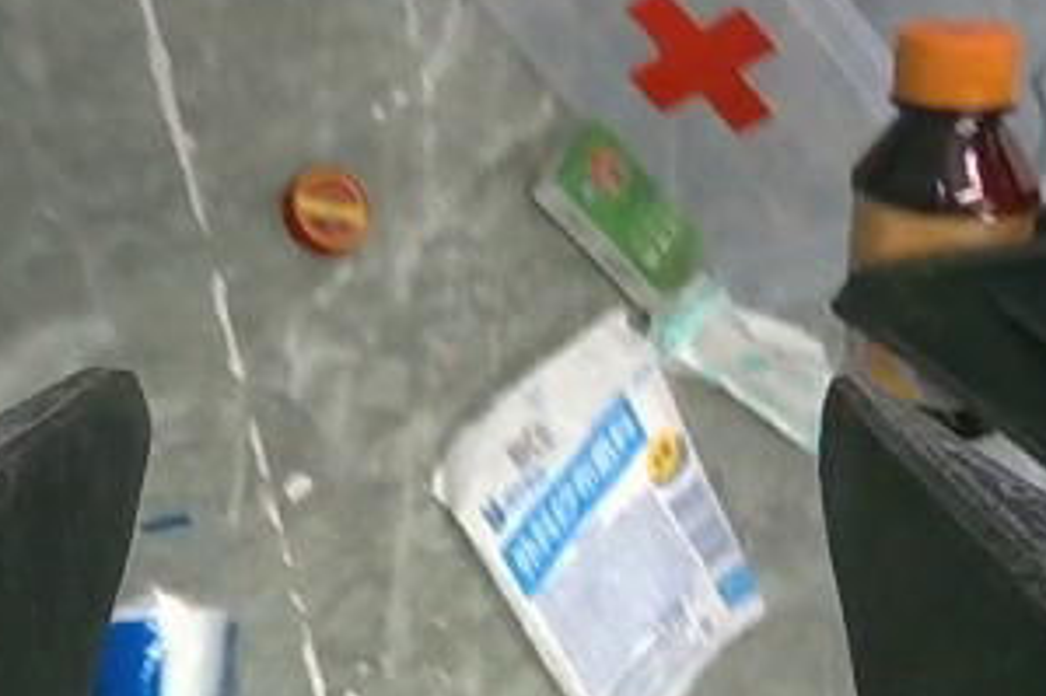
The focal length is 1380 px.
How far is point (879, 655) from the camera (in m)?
0.129
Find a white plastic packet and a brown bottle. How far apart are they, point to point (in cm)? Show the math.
White plastic packet: pixel (578, 491), depth ≈ 42.3 cm
Brown bottle: pixel (942, 187), depth ≈ 31.6 cm
Offset across the image ≈ 12.0 cm
Depth offset = 42.3 − 31.6 = 10.7 cm
Distance = √(offset across the image² + depth offset²) = √(12.0² + 10.7²) = 16.1 cm
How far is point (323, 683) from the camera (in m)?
0.373
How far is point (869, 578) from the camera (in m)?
0.131
